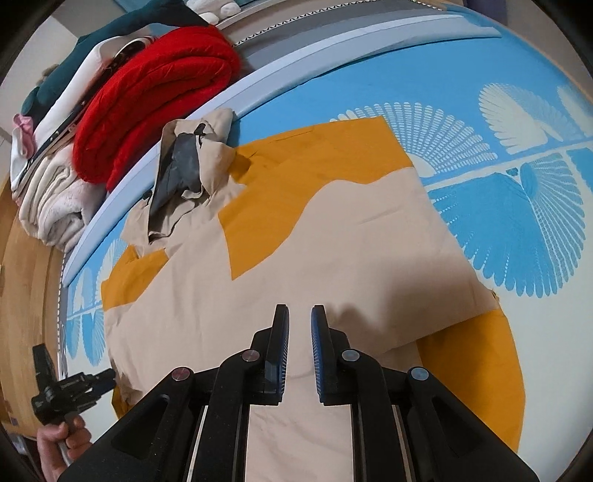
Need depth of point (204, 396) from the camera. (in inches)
approx. 2.6 inches
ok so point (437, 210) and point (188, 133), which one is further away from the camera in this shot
point (188, 133)
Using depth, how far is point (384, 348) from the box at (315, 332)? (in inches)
The camera can't see the box from here.
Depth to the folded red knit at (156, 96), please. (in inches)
approx. 14.5 inches
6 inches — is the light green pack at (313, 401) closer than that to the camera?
This photo doesn't show any light green pack.
